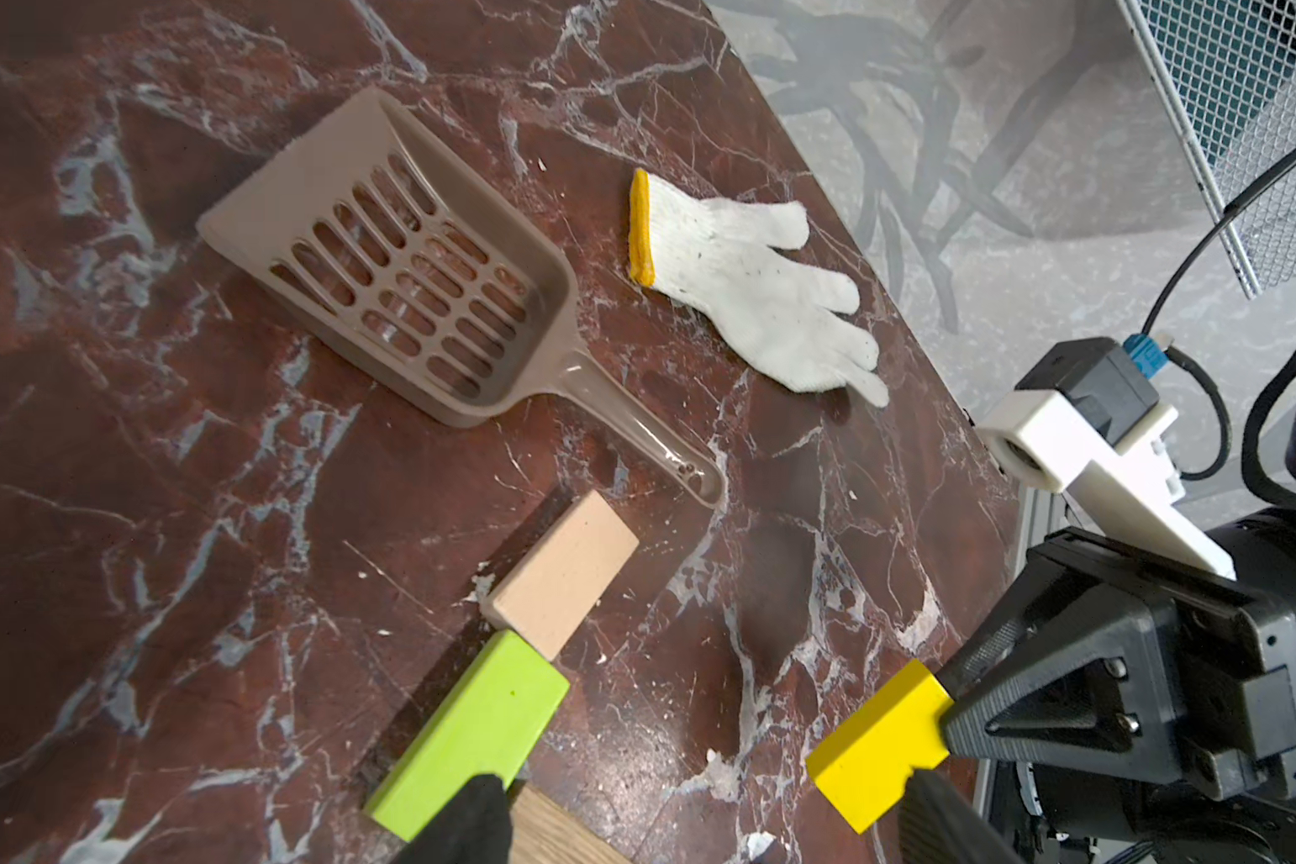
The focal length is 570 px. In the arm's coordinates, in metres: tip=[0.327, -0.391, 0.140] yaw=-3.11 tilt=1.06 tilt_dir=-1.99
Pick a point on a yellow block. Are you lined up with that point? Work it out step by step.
Yellow block: at (862, 761)
Going straight down, the gripper lands at: (466, 782)
Error right in the image ≈ 0.128 m
Error up in the image ≈ 0.006 m
Image right, in the arm's axes = (cos(yaw), sin(yaw)) = (cos(-3.11), sin(-3.11)) = (-1.000, -0.032)
Image up, in the arm's axes = (-sin(yaw), cos(yaw)) = (0.032, -1.000)
Move = error right × image right + error up × image up = 0.128 × (-1.000, -0.032) + 0.006 × (0.032, -1.000) = (-0.128, -0.010) m
Target = tip + move = (0.327, -0.391) + (-0.128, -0.010) = (0.199, -0.401) m
Distance to move = √((-0.128)² + (-0.010)²) = 0.128 m
Lined up (within 0.02 m)? 0.128 ≥ 0.02, so no
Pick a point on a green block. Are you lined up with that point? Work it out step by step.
Green block: at (482, 733)
Going straight down, the gripper lands at: (466, 782)
Error right in the image ≈ -0.003 m
Error up in the image ≈ 0.014 m
Image right, in the arm's axes = (cos(yaw), sin(yaw)) = (cos(-3.11), sin(-3.11)) = (-1.000, -0.032)
Image up, in the arm's axes = (-sin(yaw), cos(yaw)) = (0.032, -1.000)
Move = error right × image right + error up × image up = -0.003 × (-1.000, -0.032) + 0.014 × (0.032, -1.000) = (0.003, -0.014) m
Target = tip + move = (0.327, -0.391) + (0.003, -0.014) = (0.330, -0.405) m
Distance to move = √(0.003² + (-0.014)²) = 0.014 m
Lined up (within 0.02 m)? 0.014 < 0.02, so yes
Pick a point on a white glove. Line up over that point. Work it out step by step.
White glove: at (705, 257)
Going straight down, the gripper lands at: (466, 782)
Error right in the image ≈ 0.086 m
Error up in the image ≈ 0.253 m
Image right, in the arm's axes = (cos(yaw), sin(yaw)) = (cos(-3.11), sin(-3.11)) = (-1.000, -0.032)
Image up, in the arm's axes = (-sin(yaw), cos(yaw)) = (0.032, -1.000)
Move = error right × image right + error up × image up = 0.086 × (-1.000, -0.032) + 0.253 × (0.032, -1.000) = (-0.078, -0.256) m
Target = tip + move = (0.327, -0.391) + (-0.078, -0.256) = (0.249, -0.647) m
Distance to move = √((-0.078)² + (-0.256)²) = 0.268 m
Lined up to begin with (within 0.02 m)? 0.268 ≥ 0.02, so no
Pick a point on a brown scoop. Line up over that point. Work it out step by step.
Brown scoop: at (392, 250)
Going straight down, the gripper lands at: (466, 782)
Error right in the image ≈ -0.061 m
Error up in the image ≈ 0.172 m
Image right, in the arm's axes = (cos(yaw), sin(yaw)) = (cos(-3.11), sin(-3.11)) = (-1.000, -0.032)
Image up, in the arm's axes = (-sin(yaw), cos(yaw)) = (0.032, -1.000)
Move = error right × image right + error up × image up = -0.061 × (-1.000, -0.032) + 0.172 × (0.032, -1.000) = (0.067, -0.170) m
Target = tip + move = (0.327, -0.391) + (0.067, -0.170) = (0.394, -0.561) m
Distance to move = √(0.067² + (-0.170)²) = 0.183 m
Lined up to begin with (within 0.02 m)? 0.183 ≥ 0.02, so no
